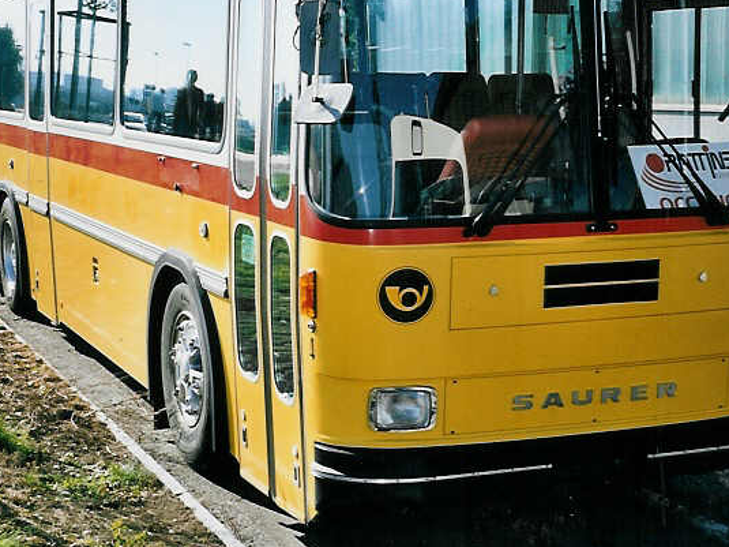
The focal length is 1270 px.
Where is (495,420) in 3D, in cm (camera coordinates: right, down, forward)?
(55, 62, 536)

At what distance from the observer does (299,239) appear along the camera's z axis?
5451 mm

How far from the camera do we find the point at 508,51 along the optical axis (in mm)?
5419

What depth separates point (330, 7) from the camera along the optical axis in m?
5.13

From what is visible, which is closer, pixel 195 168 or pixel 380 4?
pixel 380 4

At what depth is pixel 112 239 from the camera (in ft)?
28.0

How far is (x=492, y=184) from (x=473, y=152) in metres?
0.16

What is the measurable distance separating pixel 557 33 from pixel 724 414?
1.88 m

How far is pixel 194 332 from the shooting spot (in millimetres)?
7109

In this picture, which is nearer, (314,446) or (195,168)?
(314,446)

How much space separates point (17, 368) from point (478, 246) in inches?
217

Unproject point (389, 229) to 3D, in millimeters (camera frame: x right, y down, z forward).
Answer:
(100, -177, 5134)

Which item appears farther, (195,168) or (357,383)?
(195,168)

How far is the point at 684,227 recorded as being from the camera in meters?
5.52

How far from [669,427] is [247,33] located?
2779mm

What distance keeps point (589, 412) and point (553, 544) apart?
3.09 ft

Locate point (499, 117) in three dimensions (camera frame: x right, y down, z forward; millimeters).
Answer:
(566, -652, 5308)

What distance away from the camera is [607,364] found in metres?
5.49

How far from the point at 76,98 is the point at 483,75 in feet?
16.0

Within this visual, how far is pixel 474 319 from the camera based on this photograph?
528 cm

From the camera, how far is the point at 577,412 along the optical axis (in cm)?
548
